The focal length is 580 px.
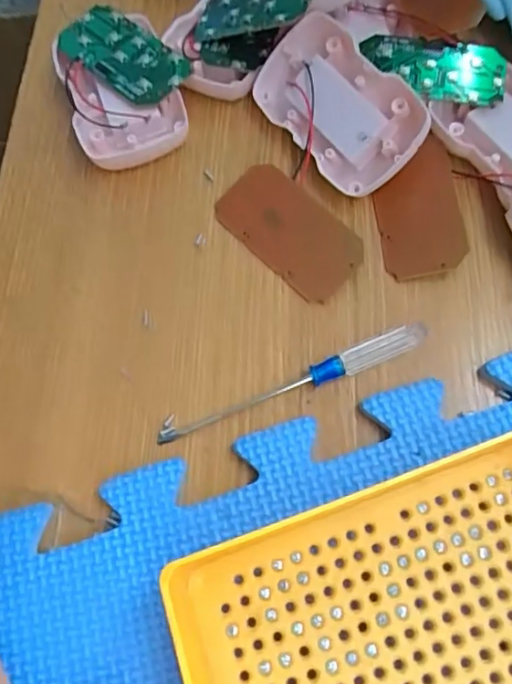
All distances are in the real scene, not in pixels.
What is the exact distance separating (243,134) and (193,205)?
0.05m

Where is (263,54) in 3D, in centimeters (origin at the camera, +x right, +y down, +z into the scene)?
(0.4, -14.6, 28.6)

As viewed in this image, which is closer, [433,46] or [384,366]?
[384,366]

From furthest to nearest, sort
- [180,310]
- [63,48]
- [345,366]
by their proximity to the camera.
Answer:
[63,48], [180,310], [345,366]

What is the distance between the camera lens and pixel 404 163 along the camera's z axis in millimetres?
263

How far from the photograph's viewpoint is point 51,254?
0.29 meters

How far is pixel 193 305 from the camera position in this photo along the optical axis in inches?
10.78

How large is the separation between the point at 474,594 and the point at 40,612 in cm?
15.5

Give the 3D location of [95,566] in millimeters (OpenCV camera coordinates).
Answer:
(-60, 83, 229)

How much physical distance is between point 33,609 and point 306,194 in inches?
8.02

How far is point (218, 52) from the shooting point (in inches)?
11.63

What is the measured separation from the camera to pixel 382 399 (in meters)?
0.24

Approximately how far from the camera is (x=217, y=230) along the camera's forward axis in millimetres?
282

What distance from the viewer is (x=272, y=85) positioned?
292 mm

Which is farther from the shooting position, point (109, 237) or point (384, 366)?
point (109, 237)

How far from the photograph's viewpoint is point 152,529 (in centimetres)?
23.2

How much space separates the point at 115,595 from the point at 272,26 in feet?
0.85

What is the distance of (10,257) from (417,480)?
0.697 feet

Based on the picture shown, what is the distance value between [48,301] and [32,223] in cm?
4.3

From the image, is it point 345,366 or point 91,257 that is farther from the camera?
point 91,257

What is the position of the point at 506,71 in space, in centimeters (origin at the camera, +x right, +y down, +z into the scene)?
(12.6, -13.5, 27.8)

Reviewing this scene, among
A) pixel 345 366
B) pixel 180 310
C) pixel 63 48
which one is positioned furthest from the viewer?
pixel 63 48

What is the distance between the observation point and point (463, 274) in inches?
10.16
